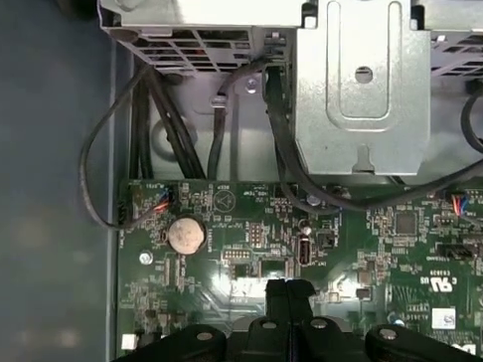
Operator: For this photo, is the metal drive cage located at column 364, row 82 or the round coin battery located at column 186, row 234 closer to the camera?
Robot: metal drive cage
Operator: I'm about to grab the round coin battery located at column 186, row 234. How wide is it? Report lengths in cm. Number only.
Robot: 2.1
